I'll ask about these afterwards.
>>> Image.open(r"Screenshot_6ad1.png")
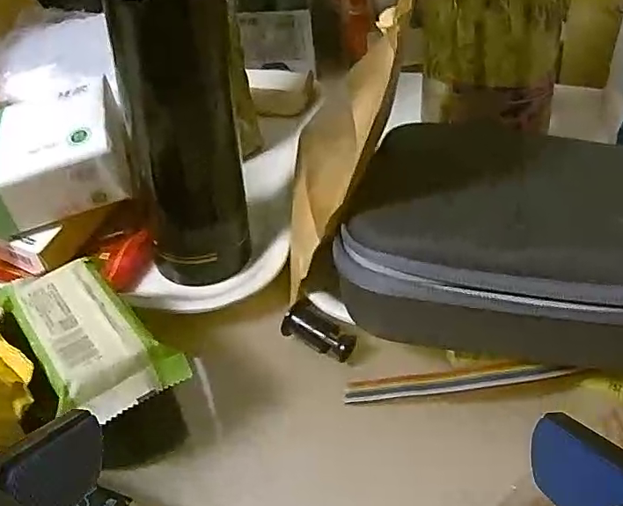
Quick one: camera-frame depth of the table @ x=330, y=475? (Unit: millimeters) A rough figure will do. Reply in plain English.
311 mm or so.
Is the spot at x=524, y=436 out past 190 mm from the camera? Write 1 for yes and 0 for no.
1
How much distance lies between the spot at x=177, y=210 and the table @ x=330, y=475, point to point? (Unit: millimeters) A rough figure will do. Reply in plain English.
Close to 176 mm.
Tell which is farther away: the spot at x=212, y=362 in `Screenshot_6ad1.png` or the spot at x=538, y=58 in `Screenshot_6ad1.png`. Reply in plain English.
Looks like the spot at x=538, y=58 in `Screenshot_6ad1.png`.
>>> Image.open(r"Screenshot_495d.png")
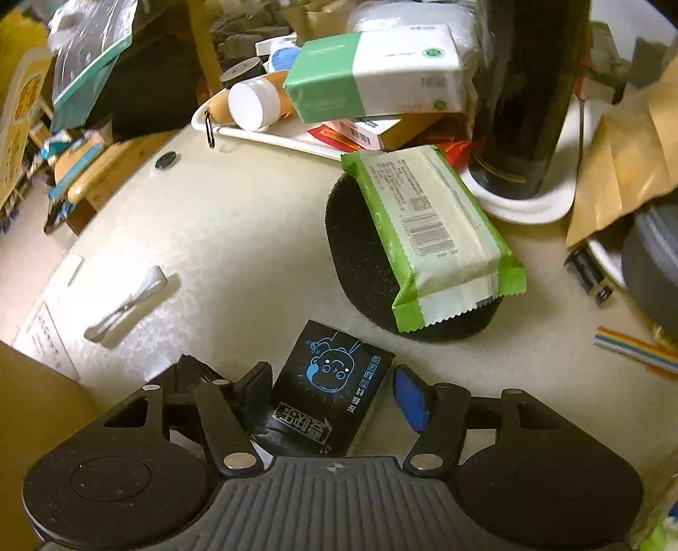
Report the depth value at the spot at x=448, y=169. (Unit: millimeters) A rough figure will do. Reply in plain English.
151 mm from the camera.
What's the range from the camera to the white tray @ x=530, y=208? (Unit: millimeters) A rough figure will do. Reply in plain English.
It's roughly 195 mm from the lens.
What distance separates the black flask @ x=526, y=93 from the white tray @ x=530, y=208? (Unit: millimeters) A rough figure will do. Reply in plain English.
Approximately 86 mm.
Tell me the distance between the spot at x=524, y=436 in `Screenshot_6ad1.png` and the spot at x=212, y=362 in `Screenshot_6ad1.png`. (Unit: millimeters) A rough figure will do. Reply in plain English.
It comes to 177 mm.
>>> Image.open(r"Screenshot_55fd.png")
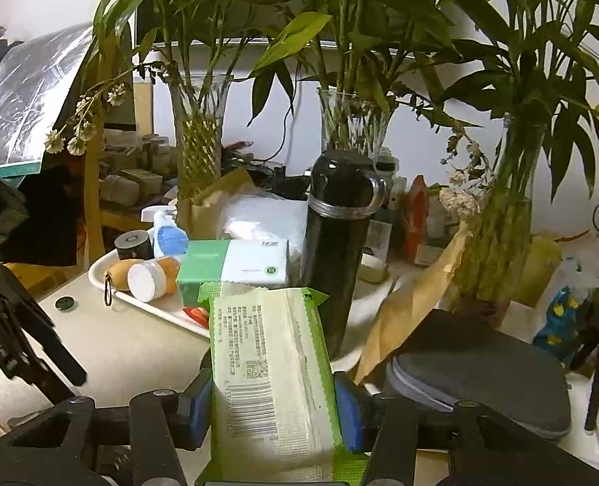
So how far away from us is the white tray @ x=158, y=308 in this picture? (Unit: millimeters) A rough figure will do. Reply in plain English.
The depth is 490 mm.
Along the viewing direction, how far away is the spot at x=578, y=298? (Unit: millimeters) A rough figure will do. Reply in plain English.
Maybe 397 mm.
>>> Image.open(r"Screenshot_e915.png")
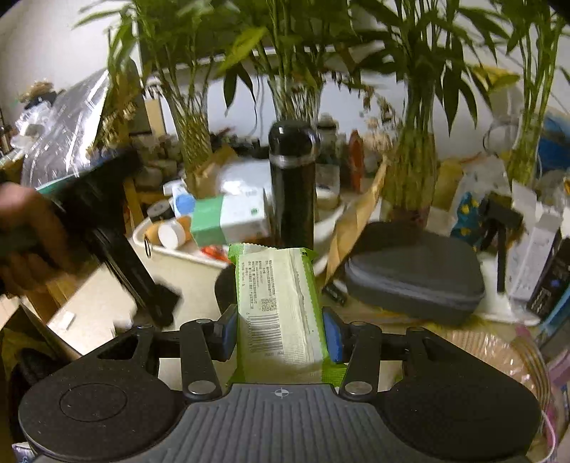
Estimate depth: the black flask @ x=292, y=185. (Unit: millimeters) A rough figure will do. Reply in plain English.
Estimated at 361 mm.
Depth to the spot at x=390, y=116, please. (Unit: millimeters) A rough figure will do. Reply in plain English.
It's about 310 mm away.
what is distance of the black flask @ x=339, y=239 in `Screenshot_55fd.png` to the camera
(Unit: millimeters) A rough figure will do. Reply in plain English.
Looks like 374 mm.
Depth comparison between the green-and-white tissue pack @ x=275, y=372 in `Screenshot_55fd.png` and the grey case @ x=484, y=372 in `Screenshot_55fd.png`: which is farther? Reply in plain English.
The grey case is deeper.
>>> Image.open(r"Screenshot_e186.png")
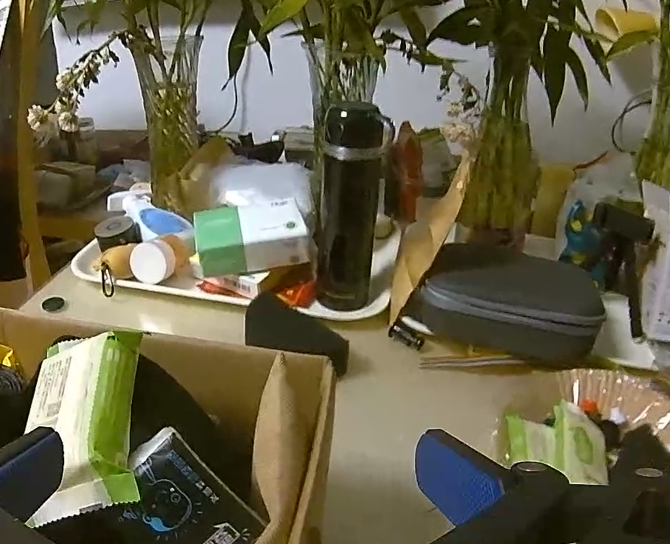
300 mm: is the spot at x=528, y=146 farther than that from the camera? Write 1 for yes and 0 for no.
1
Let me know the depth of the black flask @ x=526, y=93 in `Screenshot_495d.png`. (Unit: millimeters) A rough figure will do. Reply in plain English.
Estimated at 138 mm.
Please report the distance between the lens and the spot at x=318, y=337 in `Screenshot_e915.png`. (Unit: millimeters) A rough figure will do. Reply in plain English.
Its depth is about 118 mm.
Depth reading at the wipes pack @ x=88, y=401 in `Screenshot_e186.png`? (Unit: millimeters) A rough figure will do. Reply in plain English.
It's roughly 220 mm from the lens.
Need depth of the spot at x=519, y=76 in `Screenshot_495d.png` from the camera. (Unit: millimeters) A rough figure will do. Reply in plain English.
I'd say 131 mm.
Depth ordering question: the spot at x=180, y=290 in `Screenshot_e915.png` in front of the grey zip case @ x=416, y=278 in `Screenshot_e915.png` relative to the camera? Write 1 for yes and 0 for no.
0
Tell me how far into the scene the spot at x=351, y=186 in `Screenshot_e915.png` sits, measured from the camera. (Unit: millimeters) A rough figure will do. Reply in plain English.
The depth is 775 mm.
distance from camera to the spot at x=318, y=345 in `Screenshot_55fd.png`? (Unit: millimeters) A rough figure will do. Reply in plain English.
Close to 139 mm.
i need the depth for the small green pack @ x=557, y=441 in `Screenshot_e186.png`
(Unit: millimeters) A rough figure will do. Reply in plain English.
It's about 432 mm away.
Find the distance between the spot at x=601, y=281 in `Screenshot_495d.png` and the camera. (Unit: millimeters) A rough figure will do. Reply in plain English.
Looks like 157 mm.
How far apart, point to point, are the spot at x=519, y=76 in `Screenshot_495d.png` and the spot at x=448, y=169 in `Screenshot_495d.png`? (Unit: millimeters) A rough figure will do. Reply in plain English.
Straight line: 82 mm.
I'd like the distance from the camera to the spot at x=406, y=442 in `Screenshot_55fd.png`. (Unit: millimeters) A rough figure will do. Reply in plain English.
Its depth is about 68 mm.
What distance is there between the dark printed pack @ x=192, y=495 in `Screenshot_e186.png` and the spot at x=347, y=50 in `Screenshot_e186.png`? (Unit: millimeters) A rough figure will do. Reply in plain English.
I'd say 556 mm.
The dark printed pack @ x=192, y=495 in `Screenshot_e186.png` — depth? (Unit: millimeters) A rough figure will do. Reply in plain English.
213 mm, roughly.
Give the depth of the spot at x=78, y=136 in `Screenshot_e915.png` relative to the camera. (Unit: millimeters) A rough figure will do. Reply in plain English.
Maybe 567 mm.
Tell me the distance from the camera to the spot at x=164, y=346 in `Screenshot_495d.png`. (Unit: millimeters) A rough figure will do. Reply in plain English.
Its depth is about 210 mm.
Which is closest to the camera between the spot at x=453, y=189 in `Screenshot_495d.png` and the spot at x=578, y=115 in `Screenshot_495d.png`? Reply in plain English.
The spot at x=453, y=189 in `Screenshot_495d.png` is nearer.
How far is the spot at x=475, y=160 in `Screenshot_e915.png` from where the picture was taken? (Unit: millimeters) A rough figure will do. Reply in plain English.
672 mm from the camera.
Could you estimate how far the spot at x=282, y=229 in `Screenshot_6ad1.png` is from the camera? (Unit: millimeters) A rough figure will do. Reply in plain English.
Its depth is about 436 mm.
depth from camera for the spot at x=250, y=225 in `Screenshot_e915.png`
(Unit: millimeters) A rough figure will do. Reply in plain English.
The camera is 438 mm from the spot at x=250, y=225 in `Screenshot_e915.png`.
